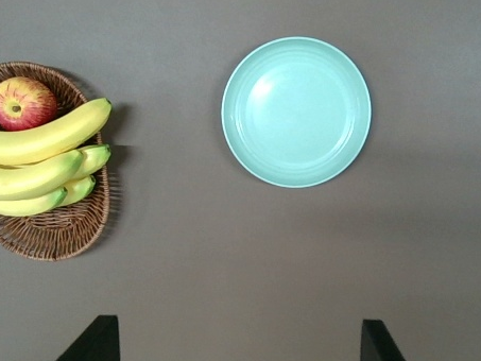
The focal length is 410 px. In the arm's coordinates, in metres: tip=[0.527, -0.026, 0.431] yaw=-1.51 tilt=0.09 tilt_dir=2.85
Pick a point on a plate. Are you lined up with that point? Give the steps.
Plate: at (295, 108)
Where the gripper would land: (268, 180)
Offset right in the image ≈ 0.038 m
Offset up in the image ≈ 0.097 m
Image right, in the arm's axes = (cos(yaw), sin(yaw)) = (cos(-1.51), sin(-1.51)) = (0.061, -0.998)
Image up, in the arm's axes = (-sin(yaw), cos(yaw)) = (0.998, 0.061)
Move = offset right × image right + offset up × image up = 0.038 × (0.061, -0.998) + 0.097 × (0.998, 0.061) = (0.099, -0.032) m
Goal = tip + move = (0.527, -0.026) + (0.099, -0.032) = (0.626, -0.058) m
Distance to move = √(0.099² + (-0.032)²) = 0.104 m
Lined up (within 0.02 m)? 0.104 ≥ 0.02, so no
